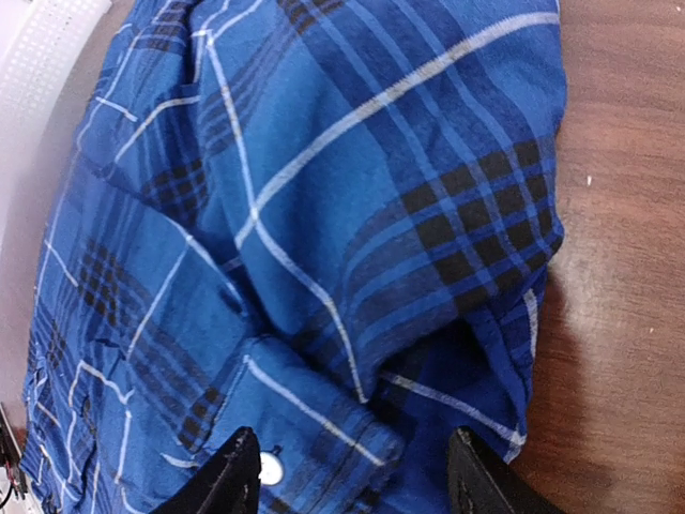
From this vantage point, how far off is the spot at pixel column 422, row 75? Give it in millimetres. 86
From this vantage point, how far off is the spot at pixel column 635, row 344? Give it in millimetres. 77
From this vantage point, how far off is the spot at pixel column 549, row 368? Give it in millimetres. 88
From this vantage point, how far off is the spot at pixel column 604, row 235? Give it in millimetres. 86
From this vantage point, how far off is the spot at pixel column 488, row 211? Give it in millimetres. 79
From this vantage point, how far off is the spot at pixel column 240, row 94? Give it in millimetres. 126
